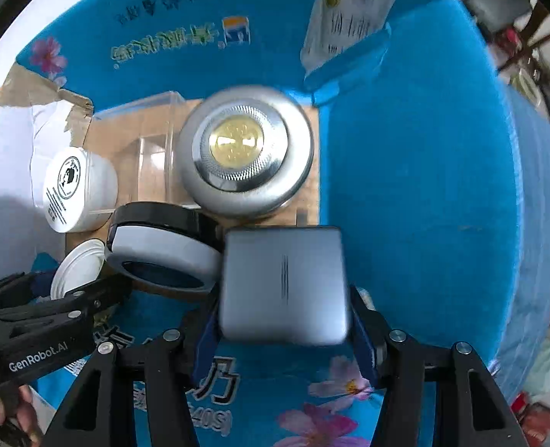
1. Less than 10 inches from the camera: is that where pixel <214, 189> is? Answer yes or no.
yes
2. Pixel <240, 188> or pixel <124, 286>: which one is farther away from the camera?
Pixel <124, 286> is further.
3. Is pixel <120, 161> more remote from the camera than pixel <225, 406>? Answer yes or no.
yes
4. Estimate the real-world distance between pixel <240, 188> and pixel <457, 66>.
About 4.6 inches.
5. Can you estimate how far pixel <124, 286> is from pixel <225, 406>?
Approximately 4.3 inches.
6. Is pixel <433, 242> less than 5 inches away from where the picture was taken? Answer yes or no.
yes
